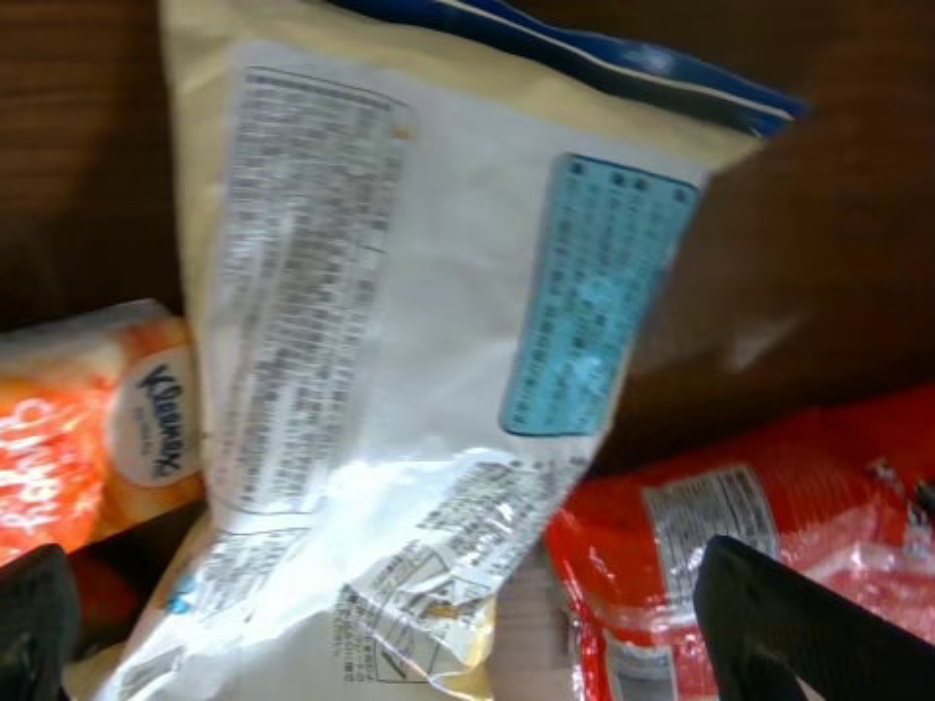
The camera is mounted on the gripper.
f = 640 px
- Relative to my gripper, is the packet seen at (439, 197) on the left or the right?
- Right, as far as I can tell.
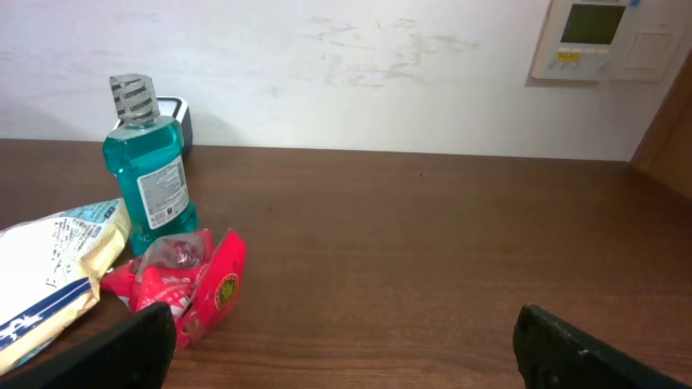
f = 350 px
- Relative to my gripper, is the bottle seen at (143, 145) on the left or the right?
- Left, as far as I can tell.
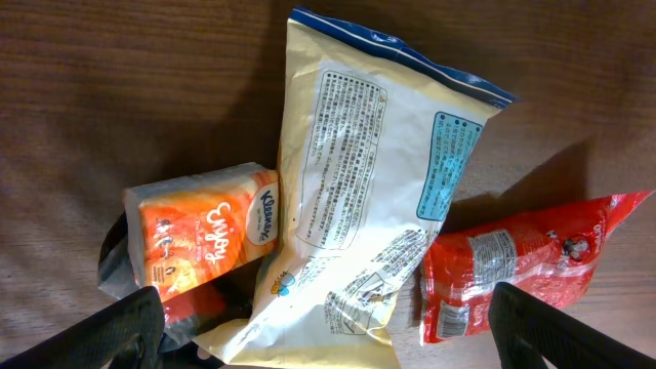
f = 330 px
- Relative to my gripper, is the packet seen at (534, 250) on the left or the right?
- Right, as far as I can tell.
